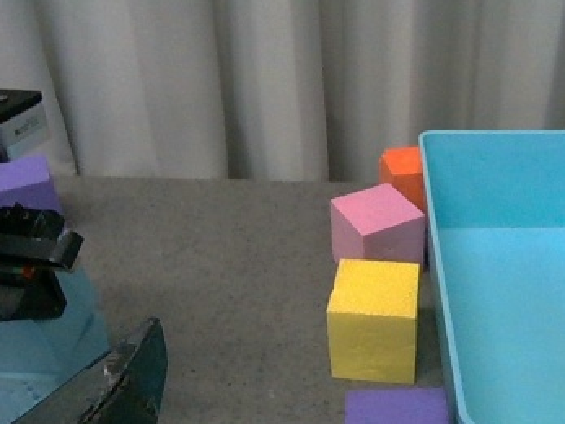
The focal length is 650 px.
**Question:** what's the side-to-side gap from the fingers to the yellow cube at (373, 304)
Give it in centimetres. Number only. Positive means right.
**Answer:** -0.4

**Question:** Robot, how far forward along the gripper's axis is the pink cube at (376, 224) from your fingertips? Give it in centimetres. Number only.
**Answer:** 36.5

